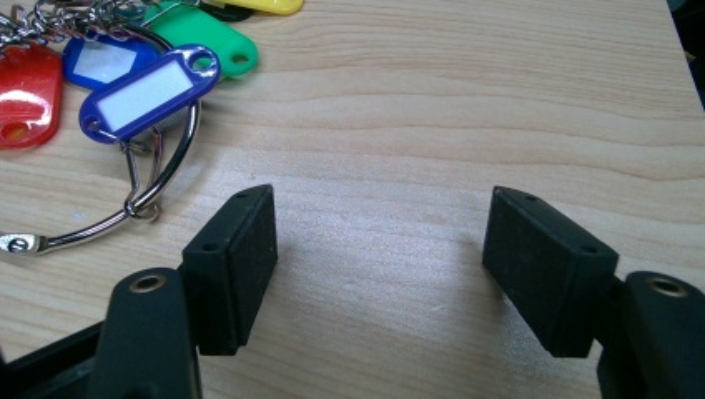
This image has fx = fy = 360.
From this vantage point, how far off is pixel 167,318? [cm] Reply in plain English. Roughly 5.3 cm.
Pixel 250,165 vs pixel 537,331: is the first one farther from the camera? yep
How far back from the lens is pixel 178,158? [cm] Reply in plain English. The depth is 11.1 cm.
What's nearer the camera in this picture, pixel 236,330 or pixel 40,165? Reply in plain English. pixel 236,330
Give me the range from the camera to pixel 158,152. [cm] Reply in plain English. Maybe 12.2 cm.
